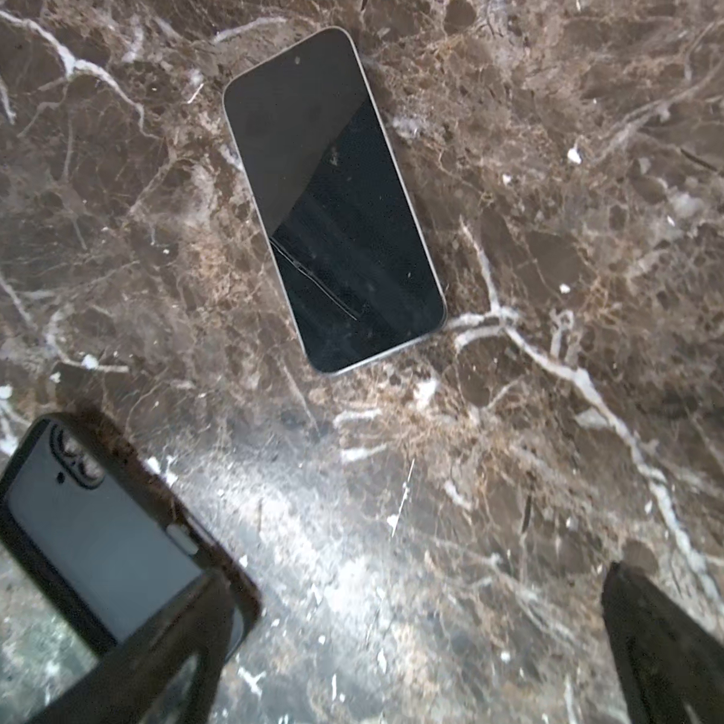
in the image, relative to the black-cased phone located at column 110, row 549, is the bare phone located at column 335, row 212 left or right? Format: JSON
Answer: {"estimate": "right"}
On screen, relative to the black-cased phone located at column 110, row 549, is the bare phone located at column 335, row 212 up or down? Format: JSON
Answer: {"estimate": "up"}
